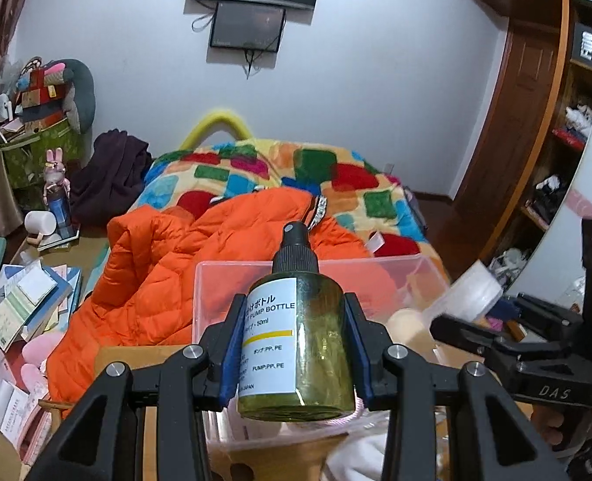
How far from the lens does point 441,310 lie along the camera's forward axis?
0.502ft

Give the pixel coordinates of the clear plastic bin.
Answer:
[226,291]

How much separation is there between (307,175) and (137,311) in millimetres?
732

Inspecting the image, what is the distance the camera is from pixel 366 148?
6.171 ft

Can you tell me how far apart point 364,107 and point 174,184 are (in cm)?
147.1

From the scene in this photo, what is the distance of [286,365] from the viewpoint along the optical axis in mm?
78

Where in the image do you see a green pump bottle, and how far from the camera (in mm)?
[296, 343], 82 mm

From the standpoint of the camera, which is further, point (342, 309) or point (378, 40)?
point (378, 40)

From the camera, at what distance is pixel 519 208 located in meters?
1.133

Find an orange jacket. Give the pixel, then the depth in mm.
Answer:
(174, 273), 329 mm

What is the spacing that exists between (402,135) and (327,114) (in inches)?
25.82

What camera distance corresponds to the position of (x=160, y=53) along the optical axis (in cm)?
112.7

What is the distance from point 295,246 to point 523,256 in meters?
1.868

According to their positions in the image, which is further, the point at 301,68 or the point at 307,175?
the point at 301,68

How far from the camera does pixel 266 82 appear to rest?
142.0 centimetres

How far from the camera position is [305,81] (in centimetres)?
146.6

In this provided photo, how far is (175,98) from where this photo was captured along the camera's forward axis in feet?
4.377

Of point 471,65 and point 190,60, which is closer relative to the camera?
point 190,60

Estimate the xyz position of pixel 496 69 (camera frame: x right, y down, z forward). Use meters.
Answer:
(1.734, -1.451, 1.458)

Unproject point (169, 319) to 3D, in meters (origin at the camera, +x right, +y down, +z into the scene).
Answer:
(-0.145, 0.092, 0.276)
